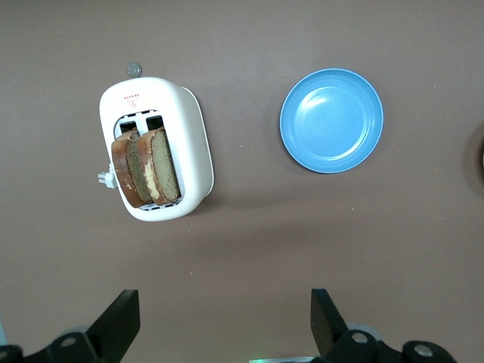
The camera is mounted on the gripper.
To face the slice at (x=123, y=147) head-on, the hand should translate 15.1cm to the left and 9.1cm up.
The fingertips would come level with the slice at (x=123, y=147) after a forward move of 23.3cm.
